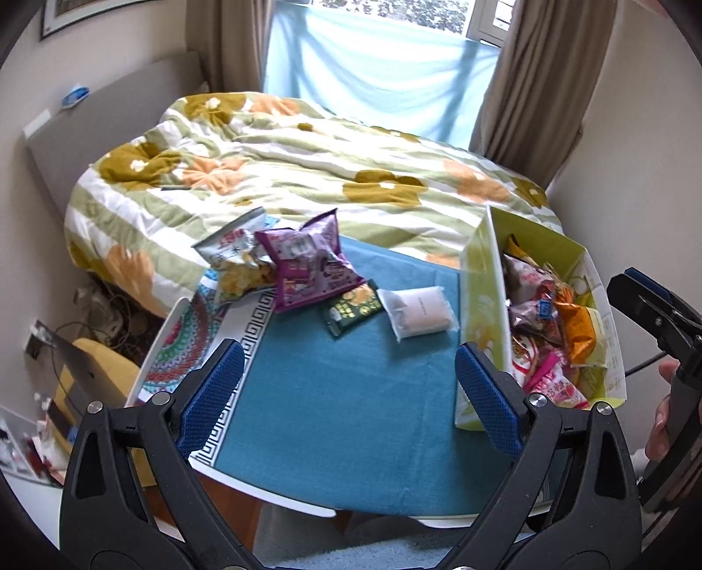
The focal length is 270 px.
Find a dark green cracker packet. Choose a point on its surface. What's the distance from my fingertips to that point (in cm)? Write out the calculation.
Where the fingertips would meet: pixel (350, 339), depth ≈ 13.1 cm
Dark green cracker packet: pixel (352, 307), depth ≈ 38.2 cm
Forward = object depth - fingertip depth = 38.2 - 13.1 = 25.1 cm
Right of the fingertips ≈ 0.2 cm
Down from the fingertips ≈ 1.9 cm
Straight-line distance = sqrt(forward^2 + right^2 + down^2) = sqrt(25.1^2 + 0.2^2 + 1.9^2) = 25.2 cm
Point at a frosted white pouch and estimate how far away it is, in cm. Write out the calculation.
Pixel: (415, 311)
Opposite edges: (413, 289), (422, 334)
Size in the image = sqrt((422 - 413)^2 + (334 - 289)^2) = 46 px
Real size ≈ 6.6 cm
Distance from the camera = focal length * real size / size in the image = 270 * 6.6 / 46 = 38.7 cm
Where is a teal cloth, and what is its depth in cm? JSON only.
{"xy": [347, 422], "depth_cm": 28.9}
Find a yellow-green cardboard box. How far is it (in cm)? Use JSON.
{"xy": [483, 297], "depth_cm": 31.9}
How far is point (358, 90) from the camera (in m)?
1.302
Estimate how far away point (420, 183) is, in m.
0.920
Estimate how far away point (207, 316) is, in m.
0.350
